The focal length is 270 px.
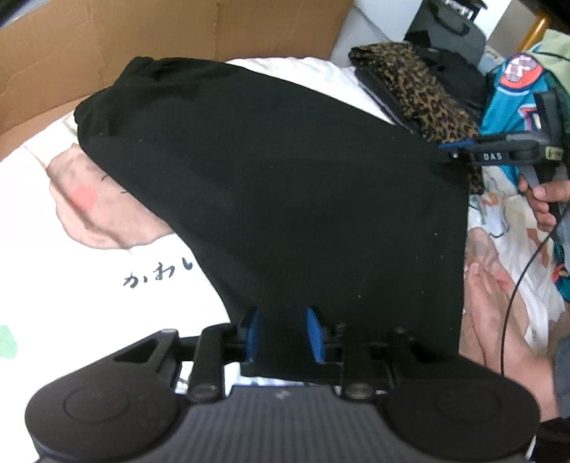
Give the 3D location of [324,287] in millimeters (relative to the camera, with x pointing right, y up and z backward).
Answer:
(33, -35, -229)

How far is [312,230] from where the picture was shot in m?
0.249

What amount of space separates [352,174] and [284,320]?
0.187 m

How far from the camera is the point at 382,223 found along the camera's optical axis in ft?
0.908

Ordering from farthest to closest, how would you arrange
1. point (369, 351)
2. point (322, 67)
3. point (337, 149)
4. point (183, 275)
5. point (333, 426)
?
point (322, 67) → point (337, 149) → point (183, 275) → point (369, 351) → point (333, 426)

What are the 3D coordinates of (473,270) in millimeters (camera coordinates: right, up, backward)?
(270, -34, -313)

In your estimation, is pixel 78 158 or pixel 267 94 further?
pixel 267 94

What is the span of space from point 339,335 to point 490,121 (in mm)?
637

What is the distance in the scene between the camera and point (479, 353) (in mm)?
272

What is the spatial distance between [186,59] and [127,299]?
13.28 inches

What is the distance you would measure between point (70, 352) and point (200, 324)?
12.1 centimetres

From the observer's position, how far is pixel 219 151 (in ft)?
0.842

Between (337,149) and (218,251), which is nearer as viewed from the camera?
(218,251)

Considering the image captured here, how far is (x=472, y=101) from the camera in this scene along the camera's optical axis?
53.8cm

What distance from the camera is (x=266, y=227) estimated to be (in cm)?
23.7

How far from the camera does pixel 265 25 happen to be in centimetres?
38.4

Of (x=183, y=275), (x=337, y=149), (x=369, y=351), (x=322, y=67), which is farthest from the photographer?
(x=322, y=67)

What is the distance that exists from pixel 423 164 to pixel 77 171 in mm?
470

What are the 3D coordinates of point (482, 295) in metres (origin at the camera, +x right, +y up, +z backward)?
(0.281, -0.068, -0.298)

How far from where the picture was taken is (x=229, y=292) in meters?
0.208

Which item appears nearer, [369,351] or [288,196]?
[369,351]

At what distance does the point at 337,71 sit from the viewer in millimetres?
461

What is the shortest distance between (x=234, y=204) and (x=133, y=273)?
0.110 metres
